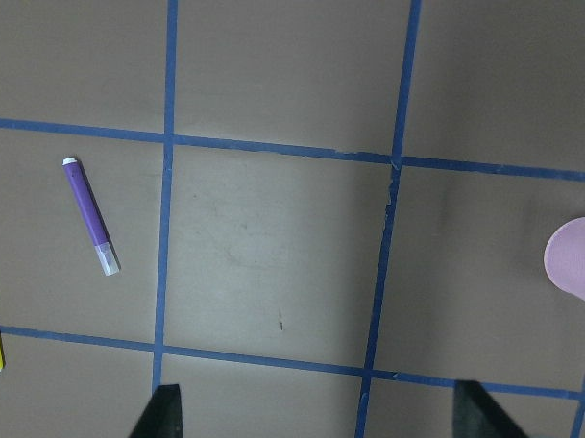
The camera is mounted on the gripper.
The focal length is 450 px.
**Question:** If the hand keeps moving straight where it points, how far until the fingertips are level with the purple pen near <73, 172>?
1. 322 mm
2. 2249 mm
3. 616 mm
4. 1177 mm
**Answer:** 1

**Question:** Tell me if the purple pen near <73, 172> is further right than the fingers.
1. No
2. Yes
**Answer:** 1

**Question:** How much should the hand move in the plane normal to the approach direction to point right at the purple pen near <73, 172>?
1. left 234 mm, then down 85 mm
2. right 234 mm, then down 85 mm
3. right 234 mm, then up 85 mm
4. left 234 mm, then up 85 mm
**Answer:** 4

